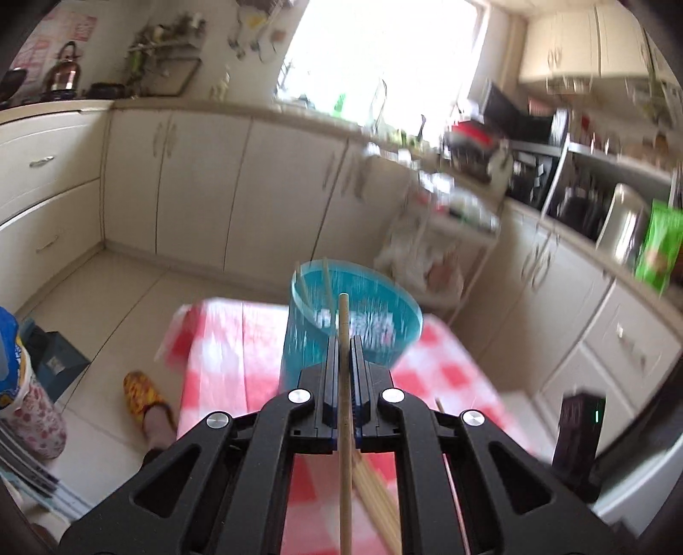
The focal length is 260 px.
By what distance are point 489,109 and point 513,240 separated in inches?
30.75

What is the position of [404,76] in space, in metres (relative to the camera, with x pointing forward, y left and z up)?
(1.250, -0.405, 1.256)

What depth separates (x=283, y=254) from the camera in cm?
108.9

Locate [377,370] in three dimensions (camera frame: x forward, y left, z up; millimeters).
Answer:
(98, -15, -36)

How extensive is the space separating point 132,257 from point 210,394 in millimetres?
1214

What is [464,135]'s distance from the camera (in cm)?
107.3

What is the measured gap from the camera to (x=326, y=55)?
1152 mm

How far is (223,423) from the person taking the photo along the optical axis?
6.3 centimetres

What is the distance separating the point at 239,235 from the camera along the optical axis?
1.032m

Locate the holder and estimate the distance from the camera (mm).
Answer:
(373,296), 306 mm

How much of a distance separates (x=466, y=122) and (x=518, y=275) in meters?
0.847

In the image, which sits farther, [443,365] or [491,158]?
[491,158]

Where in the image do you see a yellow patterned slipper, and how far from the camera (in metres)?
(143, 391), 0.482 metres

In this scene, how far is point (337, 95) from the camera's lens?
1.265 metres

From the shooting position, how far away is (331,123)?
2.777 ft

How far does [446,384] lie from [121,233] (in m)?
1.435

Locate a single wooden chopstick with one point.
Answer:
(345, 410)

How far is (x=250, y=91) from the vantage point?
1147 mm

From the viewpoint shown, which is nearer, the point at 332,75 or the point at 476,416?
the point at 476,416

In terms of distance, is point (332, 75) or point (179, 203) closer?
point (179, 203)
